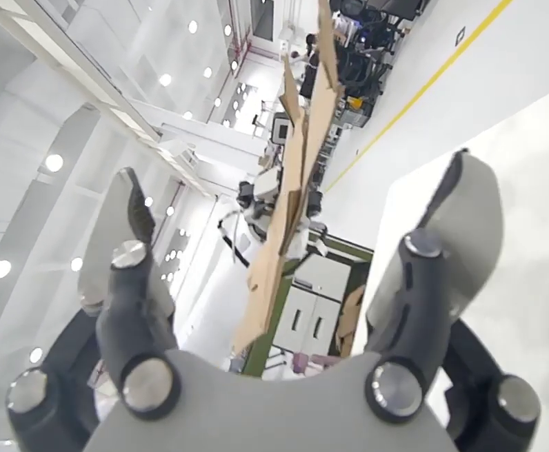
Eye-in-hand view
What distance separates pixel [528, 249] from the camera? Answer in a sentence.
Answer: Pixel [528, 249] appears at a camera distance of 1.0 feet.
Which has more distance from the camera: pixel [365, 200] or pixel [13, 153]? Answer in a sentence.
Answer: Between pixel [13, 153] and pixel [365, 200], the more distant from the lens is pixel [13, 153].
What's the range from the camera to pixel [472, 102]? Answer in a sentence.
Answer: The range from the camera to pixel [472, 102] is 5.1 feet.
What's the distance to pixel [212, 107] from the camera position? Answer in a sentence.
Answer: The distance from the camera to pixel [212, 107] is 20.8 feet.
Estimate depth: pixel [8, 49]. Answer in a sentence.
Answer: The scene depth at pixel [8, 49] is 10.7 feet.
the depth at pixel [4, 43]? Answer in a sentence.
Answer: Seen from the camera, pixel [4, 43] lies at a depth of 10.4 feet.
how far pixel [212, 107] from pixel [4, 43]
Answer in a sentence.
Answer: The estimated distance from pixel [4, 43] to pixel [212, 107] is 11.8 feet.
